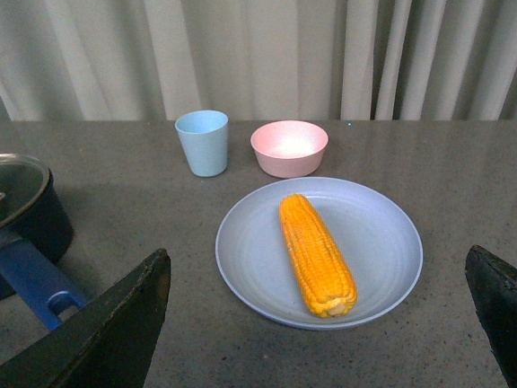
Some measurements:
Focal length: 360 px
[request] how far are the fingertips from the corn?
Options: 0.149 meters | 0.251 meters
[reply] 0.251 meters
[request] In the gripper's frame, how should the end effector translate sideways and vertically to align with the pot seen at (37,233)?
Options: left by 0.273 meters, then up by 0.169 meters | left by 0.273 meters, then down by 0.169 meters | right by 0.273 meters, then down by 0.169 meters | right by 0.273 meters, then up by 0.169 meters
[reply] left by 0.273 meters, then down by 0.169 meters
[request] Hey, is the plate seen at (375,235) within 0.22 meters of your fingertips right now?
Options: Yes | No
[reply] No
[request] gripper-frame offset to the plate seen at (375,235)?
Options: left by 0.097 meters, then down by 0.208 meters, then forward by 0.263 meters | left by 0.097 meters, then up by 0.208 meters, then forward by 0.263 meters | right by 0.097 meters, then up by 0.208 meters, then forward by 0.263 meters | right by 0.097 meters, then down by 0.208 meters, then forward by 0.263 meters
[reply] right by 0.097 meters, then down by 0.208 meters, then forward by 0.263 meters
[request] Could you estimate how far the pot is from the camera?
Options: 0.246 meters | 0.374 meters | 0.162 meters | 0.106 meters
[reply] 0.374 meters
